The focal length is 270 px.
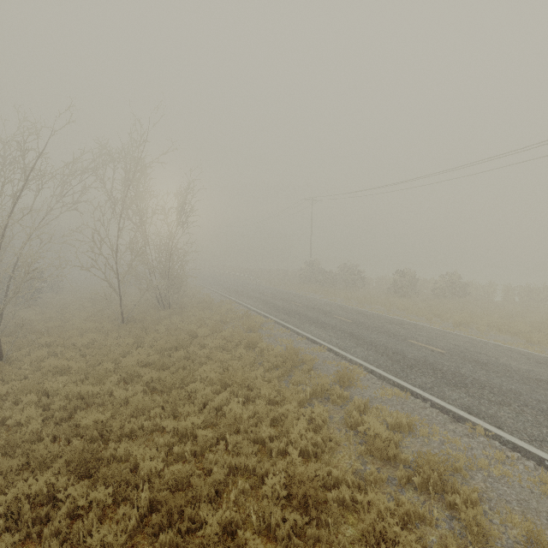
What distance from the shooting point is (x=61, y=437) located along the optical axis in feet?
22.8

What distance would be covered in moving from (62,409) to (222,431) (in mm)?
5276

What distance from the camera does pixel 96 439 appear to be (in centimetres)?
684

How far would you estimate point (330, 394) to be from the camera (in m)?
8.59

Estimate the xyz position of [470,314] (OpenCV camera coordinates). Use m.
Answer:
(11.86, 2.45, 16.53)

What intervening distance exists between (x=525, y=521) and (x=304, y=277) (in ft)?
108

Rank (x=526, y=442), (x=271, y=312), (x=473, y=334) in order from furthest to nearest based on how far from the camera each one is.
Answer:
(x=271, y=312), (x=473, y=334), (x=526, y=442)

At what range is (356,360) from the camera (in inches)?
442

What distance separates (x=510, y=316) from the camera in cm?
1738

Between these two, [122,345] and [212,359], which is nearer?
[212,359]

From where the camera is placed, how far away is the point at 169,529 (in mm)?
4715

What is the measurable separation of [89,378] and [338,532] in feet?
31.5

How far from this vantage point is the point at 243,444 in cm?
627

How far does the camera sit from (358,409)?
7.79 metres

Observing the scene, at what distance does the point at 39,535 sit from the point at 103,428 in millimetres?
2439

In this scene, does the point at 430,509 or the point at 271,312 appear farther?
the point at 271,312

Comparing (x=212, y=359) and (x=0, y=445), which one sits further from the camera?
(x=212, y=359)

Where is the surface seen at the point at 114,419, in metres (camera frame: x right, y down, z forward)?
(-4.45, 4.04, 7.63)

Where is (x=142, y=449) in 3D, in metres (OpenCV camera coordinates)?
(-2.89, 3.85, 6.02)

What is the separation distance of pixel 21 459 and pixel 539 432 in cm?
1172

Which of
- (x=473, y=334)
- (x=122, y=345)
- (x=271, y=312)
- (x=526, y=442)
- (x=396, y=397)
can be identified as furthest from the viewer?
(x=271, y=312)

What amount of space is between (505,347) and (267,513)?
13.1m
